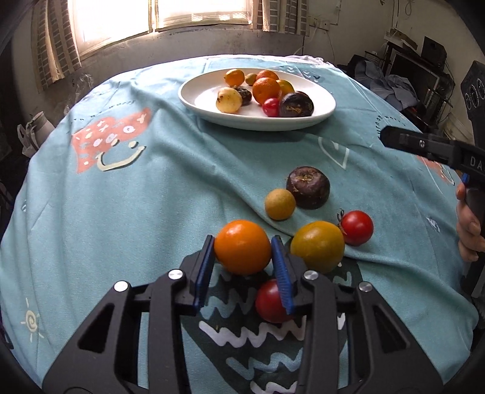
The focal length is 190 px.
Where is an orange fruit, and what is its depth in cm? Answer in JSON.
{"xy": [241, 245], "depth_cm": 10.6}
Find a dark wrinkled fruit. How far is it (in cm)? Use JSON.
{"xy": [307, 184], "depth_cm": 15.8}
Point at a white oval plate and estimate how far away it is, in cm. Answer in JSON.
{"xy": [197, 93], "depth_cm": 28.0}
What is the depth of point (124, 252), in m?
0.125
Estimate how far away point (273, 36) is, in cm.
82.8
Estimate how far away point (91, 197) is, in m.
0.152
